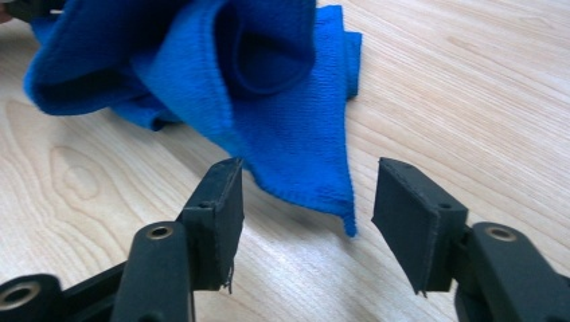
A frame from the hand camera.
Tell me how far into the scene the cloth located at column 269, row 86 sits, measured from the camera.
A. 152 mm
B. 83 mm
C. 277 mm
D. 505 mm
A.
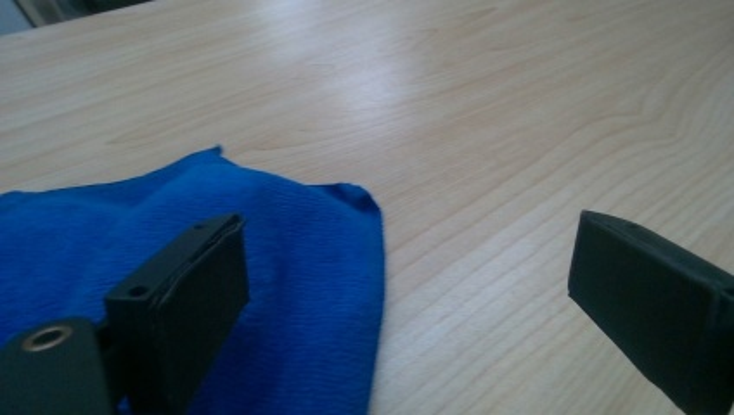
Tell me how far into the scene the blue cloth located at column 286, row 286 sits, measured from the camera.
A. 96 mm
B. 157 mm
B.
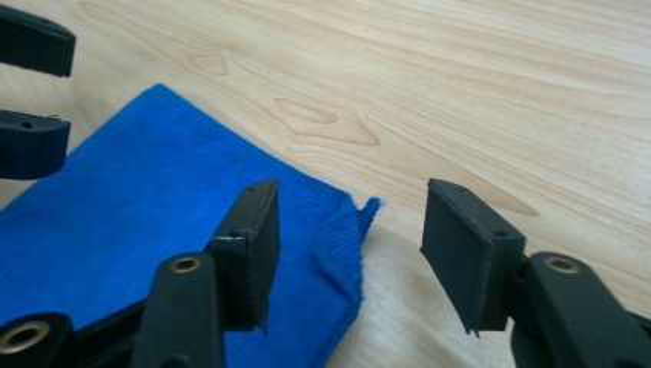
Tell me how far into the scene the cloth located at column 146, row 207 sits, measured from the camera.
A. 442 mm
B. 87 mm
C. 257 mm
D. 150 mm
D.
